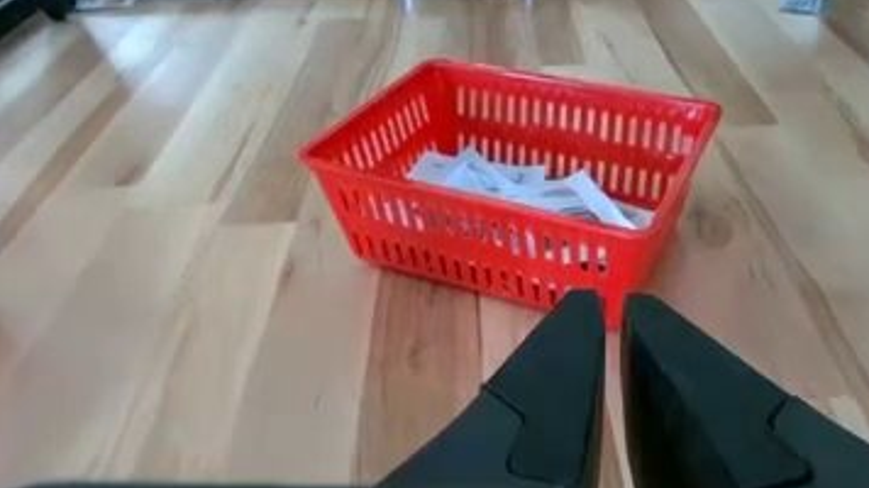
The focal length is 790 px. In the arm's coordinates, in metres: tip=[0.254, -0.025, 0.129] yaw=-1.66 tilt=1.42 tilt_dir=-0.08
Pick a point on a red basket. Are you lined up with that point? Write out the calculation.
Red basket: pixel (521, 252)
Going straight down, the gripper lands: below the image
Error right in the image ≈ -0.025 m
Error up in the image ≈ 0.167 m
Image right, in the arm's axes = (cos(yaw), sin(yaw)) = (cos(-1.66), sin(-1.66)) = (-0.089, -0.996)
Image up, in the arm's axes = (-sin(yaw), cos(yaw)) = (0.996, -0.089)
Move = error right × image right + error up × image up = -0.025 × (-0.089, -0.996) + 0.167 × (0.996, -0.089) = (0.169, 0.010) m
New position = tip + move = (0.254, -0.025) + (0.169, 0.010) = (0.423, -0.015) m
Length of the move = √(0.169² + 0.010²) = 0.169 m
Lined up (within 0.02 m)? 0.169 ≥ 0.02, so no
